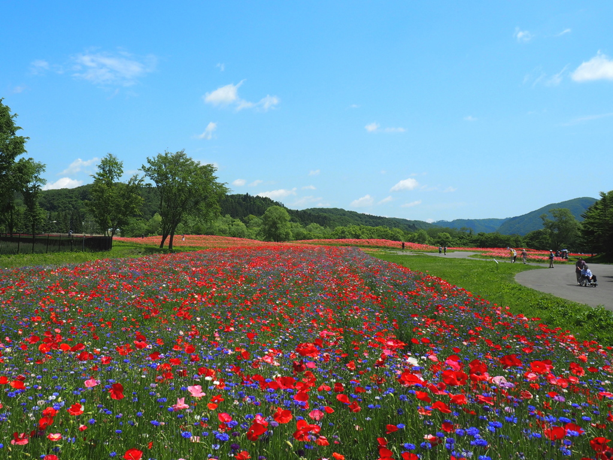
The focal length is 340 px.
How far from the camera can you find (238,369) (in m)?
3.54

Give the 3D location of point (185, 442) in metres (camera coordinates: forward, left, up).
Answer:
(2.51, 0.88, -1.56)

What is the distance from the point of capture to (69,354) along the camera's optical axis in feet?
15.1

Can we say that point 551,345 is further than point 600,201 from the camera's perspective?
No

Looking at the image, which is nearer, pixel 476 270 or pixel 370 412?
pixel 370 412

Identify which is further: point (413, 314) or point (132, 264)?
point (132, 264)

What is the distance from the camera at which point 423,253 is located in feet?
170

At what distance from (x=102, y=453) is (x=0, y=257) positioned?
29.2 m

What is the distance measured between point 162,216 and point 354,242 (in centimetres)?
3191

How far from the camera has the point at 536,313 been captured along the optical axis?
11.5 m

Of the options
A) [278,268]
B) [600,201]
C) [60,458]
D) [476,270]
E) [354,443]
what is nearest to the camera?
[60,458]

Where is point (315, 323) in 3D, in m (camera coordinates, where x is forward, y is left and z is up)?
(6.66, -0.18, -1.82)

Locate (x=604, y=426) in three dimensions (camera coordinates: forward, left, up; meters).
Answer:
(2.61, -2.27, -1.49)

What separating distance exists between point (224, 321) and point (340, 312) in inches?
116

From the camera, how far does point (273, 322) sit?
298 inches

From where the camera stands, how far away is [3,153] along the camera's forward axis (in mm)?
33000

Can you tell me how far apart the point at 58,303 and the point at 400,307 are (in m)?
8.77

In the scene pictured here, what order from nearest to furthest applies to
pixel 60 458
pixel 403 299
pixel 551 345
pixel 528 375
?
pixel 60 458, pixel 528 375, pixel 551 345, pixel 403 299

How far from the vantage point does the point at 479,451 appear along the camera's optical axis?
7.72 feet

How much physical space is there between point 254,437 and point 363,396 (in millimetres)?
1554

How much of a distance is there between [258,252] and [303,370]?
26.5 m

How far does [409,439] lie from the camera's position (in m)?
2.51

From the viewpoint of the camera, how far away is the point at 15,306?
7.93 meters
